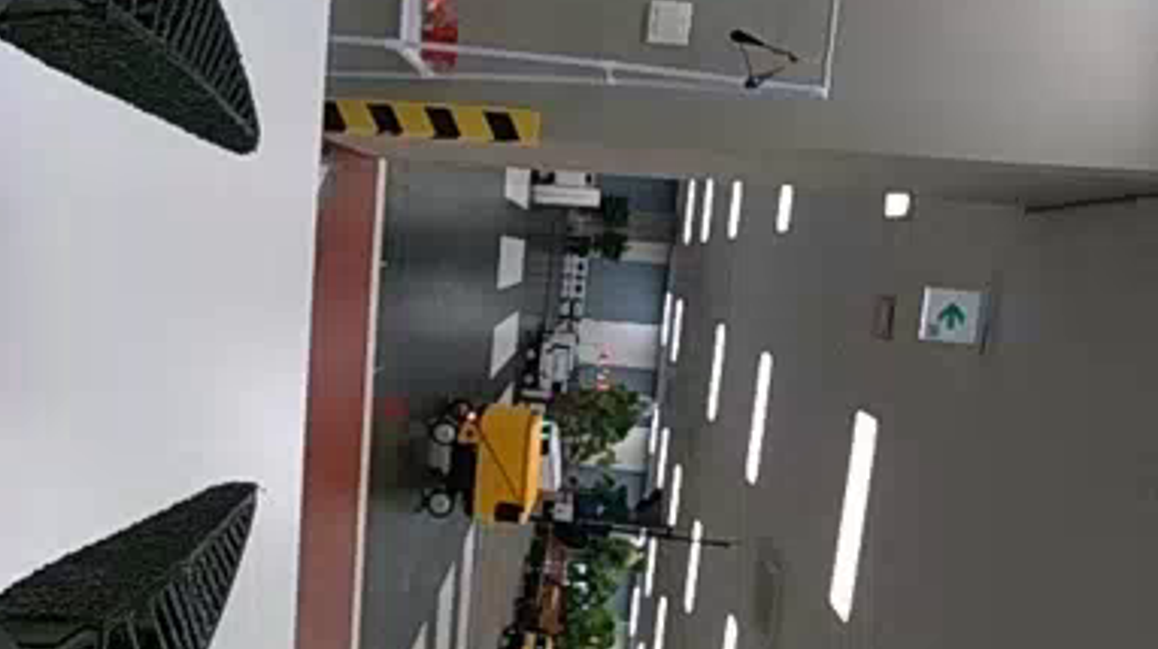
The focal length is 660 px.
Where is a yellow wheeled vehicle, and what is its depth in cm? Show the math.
Position in the image: (492, 435)
Endpoints: (488, 521), (498, 403)
Span in pixels = sqrt((498 - 488)**2 + (521 - 403)**2) = 118 px
Actual span ~ 78.3 cm
Distance from the camera = focal length * actual span / span in pixels = 660 * 78.3 / 118 = 437.9 cm
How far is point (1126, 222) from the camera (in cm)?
208.1
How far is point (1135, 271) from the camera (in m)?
2.03
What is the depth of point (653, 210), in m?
12.68
